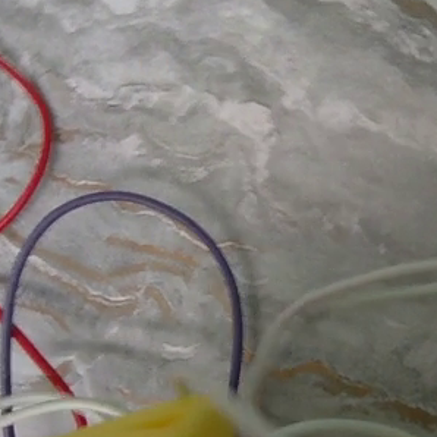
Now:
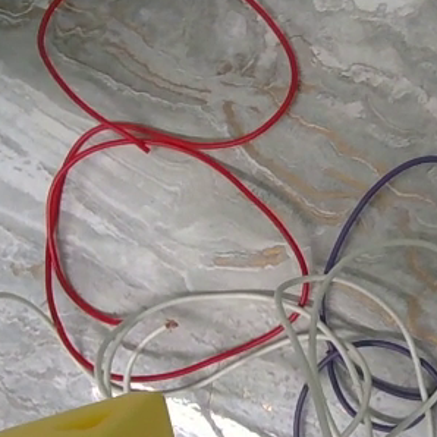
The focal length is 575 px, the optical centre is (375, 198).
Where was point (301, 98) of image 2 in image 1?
[64, 151]
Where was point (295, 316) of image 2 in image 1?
out of view
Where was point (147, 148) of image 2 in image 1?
out of view
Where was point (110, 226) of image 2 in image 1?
out of view
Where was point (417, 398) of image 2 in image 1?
out of view
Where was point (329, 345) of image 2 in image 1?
out of view
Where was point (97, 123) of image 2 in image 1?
out of view
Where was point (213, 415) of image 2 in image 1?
out of view
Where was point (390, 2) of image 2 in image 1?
out of view
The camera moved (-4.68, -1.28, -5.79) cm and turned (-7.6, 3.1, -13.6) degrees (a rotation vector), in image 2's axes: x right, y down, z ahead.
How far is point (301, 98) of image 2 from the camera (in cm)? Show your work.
Match in image 1: (64, 151)
Lens distortion: small
Without the rotation = (64, 151) rotated by (7.6, -3.1, 13.6) degrees = (43, -10)
Parallax in x = 43 - 301 = -258 px
Pixels from centre = 43 - 375 = -332 px
Depth = (focal length × move right - pixels from centre × move ahead) / parallax = (575 × (-4.68) - (-332) × (-5.79)) / (-258) = (-2691 - 1922.28) / (-258) = -4613.28 / (-258) = 17.9 cm
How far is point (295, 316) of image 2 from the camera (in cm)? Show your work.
Match in image 1: out of view, so can't triangulate
Depth ≈ 17.3 cm
